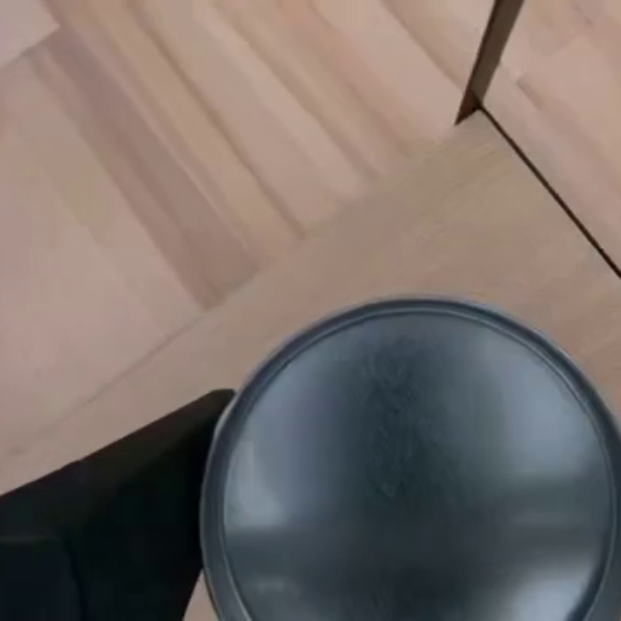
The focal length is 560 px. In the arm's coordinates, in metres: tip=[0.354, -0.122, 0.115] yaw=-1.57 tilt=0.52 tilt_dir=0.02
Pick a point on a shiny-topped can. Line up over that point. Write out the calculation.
Shiny-topped can: at (420, 482)
Spot straight below the gripper: (442, 408)
Gap right in the image ≈ -0.005 m
Gap up in the image ≈ -0.011 m
Image right, in the arm's axes = (cos(yaw), sin(yaw)) = (cos(-1.57), sin(-1.57)) = (0.001, -1.000)
Image up, in the arm's axes = (-sin(yaw), cos(yaw)) = (1.000, 0.001)
Move = gap right · image right + gap up · image up = -0.005 · (0.001, -1.000) + (-0.011) · (1.000, 0.001) = (-0.011, 0.005) m
New position = tip + move = (0.354, -0.122) + (-0.011, 0.005) = (0.343, -0.117) m
Distance to move = √((-0.011)² + 0.005²) = 0.012 m
Already lined up (within 0.02 m)? 0.012 < 0.02, so yes
